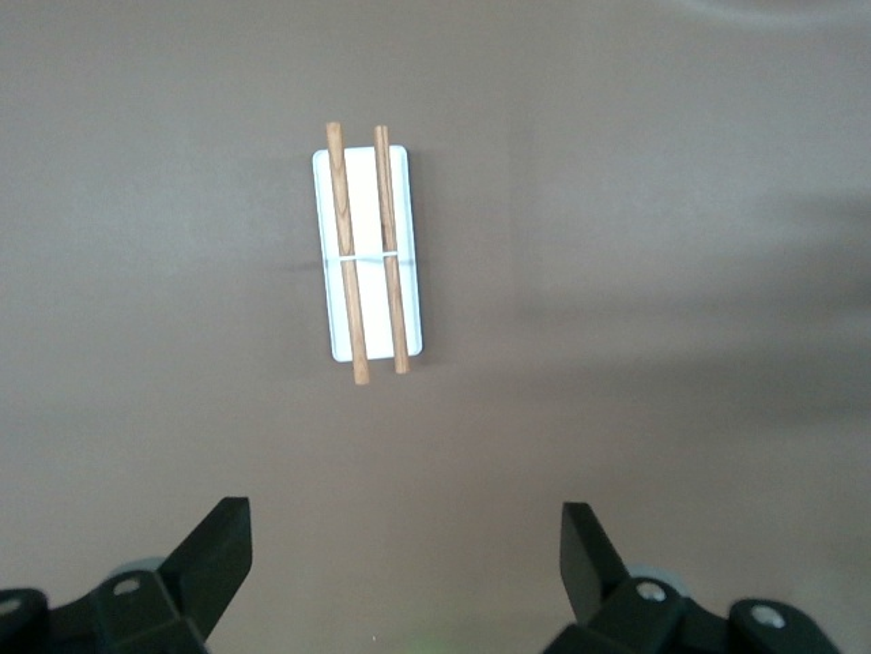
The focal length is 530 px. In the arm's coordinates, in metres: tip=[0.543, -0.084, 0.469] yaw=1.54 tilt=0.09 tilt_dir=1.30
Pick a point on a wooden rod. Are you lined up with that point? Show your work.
Wooden rod: at (334, 130)
Going straight down, the gripper lands at: (396, 354)
Gap right in the picture ~ -0.051 m
Gap up in the picture ~ 0.210 m
Picture right, in the arm's axes = (cos(yaw), sin(yaw)) = (cos(1.54), sin(1.54)) = (0.031, 1.000)
Picture up, in the arm's axes = (-sin(yaw), cos(yaw)) = (-1.000, 0.031)
Move = gap right * picture right + gap up * picture up = -0.051 * (0.031, 1.000) + 0.210 * (-1.000, 0.031) = (-0.212, -0.044) m
Goal = tip + move = (0.543, -0.084) + (-0.212, -0.044) = (0.331, -0.128) m
Length of the move = sqrt((-0.212)**2 + (-0.044)**2) = 0.217 m
Lined up (within 0.02 m)? 0.217 >= 0.02, so no
